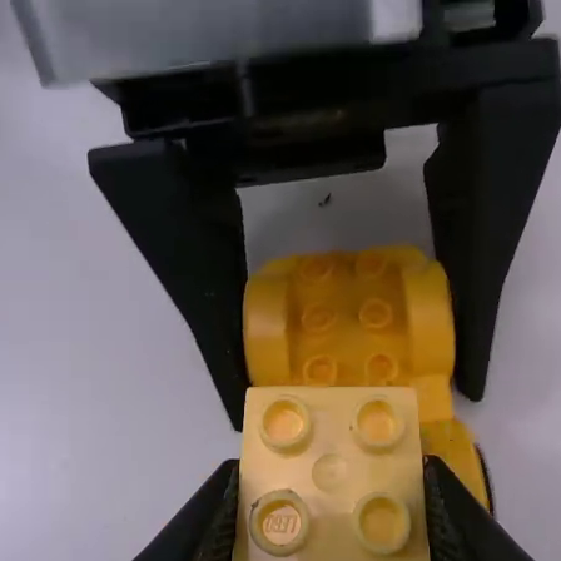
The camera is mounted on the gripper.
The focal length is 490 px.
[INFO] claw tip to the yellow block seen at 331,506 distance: 1.4 centimeters
